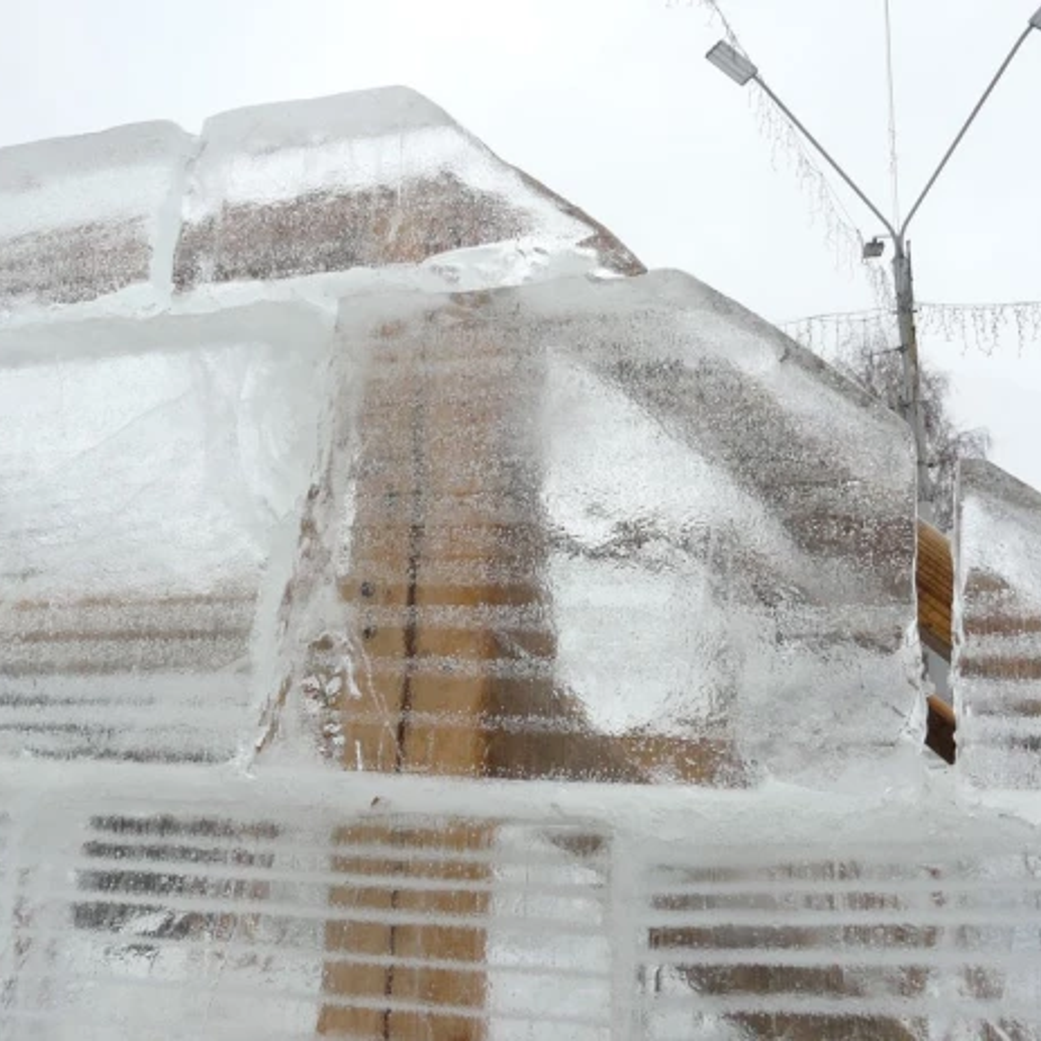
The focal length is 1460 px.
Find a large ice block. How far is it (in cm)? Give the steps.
Pixel: (608, 542)
Opposite edges: (320, 507), (909, 592)
Apparent span = √((909 - 320)² + (592 - 507)²) = 595 px
Physical span ≈ 85.0 cm
Depth = focal length × physical span / apparent span = 1460 × 85.0 / 595 = 208.6 cm
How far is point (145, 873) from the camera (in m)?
2.181
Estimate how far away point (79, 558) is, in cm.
233.2
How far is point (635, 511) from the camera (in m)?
2.095
